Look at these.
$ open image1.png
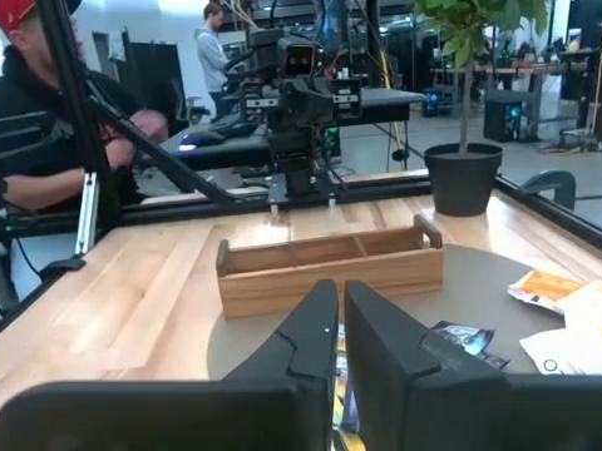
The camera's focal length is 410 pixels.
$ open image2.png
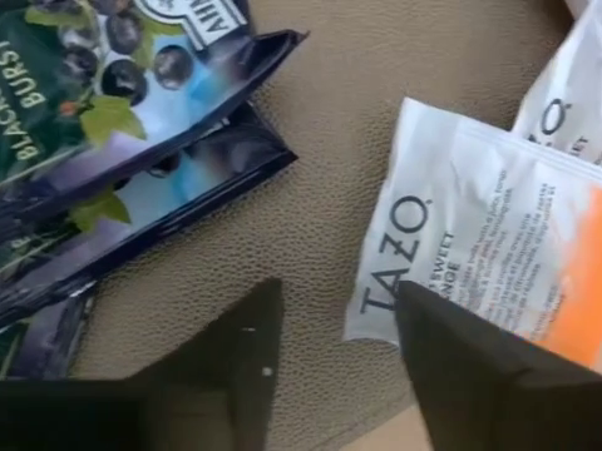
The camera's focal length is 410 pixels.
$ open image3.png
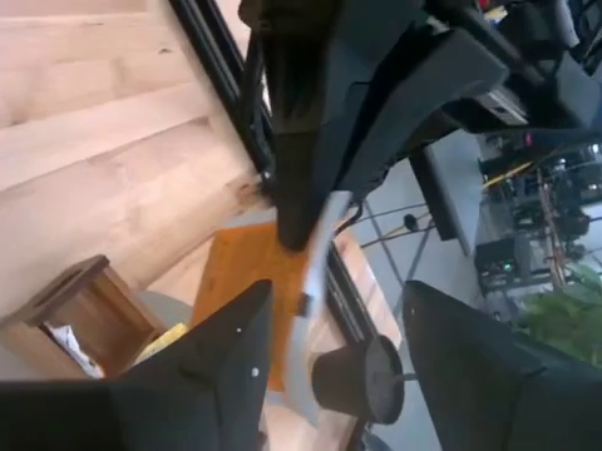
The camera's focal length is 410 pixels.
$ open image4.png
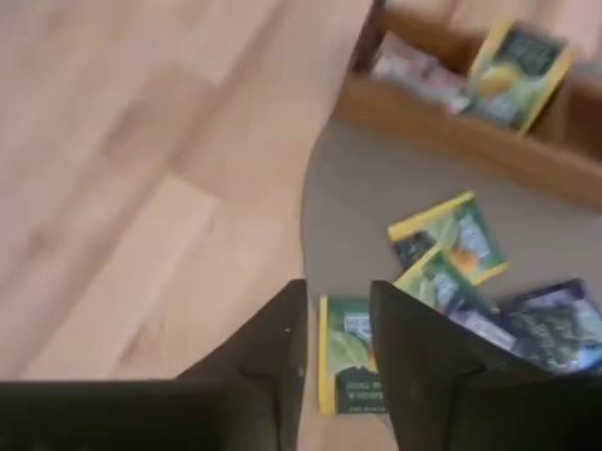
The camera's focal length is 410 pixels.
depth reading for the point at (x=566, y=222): 33 cm.
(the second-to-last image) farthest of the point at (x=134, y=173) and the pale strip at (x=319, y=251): The point at (x=134, y=173).
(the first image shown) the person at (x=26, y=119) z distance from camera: 77 cm.
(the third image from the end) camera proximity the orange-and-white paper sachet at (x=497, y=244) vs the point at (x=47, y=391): The point at (x=47, y=391).
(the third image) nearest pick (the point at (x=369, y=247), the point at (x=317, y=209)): The point at (x=317, y=209).
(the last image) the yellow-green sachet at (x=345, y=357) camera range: 27 cm.
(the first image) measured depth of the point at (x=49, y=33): 64 cm.
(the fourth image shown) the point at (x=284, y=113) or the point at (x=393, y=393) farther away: The point at (x=284, y=113).
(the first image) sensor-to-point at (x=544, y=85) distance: 431 cm.
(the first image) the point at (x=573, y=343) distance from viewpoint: 33 cm.
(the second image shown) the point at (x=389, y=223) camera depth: 10 cm.
